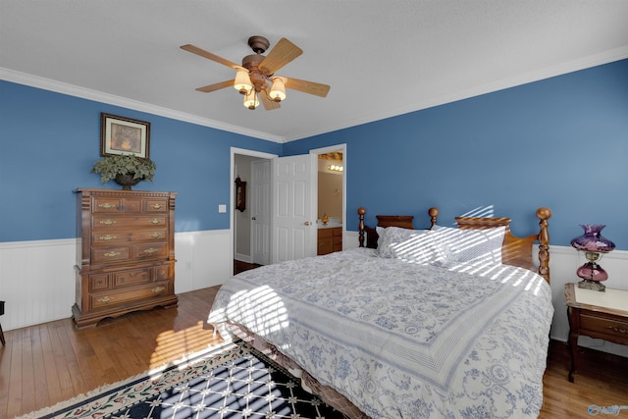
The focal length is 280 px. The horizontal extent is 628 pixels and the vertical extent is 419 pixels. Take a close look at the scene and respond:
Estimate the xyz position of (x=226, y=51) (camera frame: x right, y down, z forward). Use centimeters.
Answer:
(-74, -133, 234)

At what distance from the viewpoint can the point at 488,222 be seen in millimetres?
2957

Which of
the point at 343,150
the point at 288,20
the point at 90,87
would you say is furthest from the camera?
the point at 343,150

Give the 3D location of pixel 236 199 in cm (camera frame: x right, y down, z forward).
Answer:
(-180, -23, 650)

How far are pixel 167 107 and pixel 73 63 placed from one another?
1208 millimetres

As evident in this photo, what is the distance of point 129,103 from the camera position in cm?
350

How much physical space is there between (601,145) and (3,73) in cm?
562

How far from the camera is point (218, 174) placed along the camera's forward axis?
444 centimetres

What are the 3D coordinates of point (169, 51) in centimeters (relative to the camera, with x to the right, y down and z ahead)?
(-123, -134, 236)

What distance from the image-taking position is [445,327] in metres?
1.35

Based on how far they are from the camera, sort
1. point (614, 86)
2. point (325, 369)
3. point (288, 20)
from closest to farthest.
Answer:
point (325, 369) → point (288, 20) → point (614, 86)

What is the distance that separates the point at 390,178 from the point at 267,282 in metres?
2.42

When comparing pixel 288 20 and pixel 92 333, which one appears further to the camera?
pixel 92 333

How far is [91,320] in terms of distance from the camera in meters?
2.84

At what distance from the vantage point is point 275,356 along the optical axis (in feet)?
6.30

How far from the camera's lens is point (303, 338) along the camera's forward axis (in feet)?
5.36

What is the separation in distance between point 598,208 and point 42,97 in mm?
5536

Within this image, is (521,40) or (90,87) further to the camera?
(90,87)

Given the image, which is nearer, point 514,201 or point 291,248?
point 514,201

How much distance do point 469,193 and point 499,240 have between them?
25.3 inches

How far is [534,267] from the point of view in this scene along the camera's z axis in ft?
8.86

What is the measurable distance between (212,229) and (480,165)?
377cm

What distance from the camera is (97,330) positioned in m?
2.81
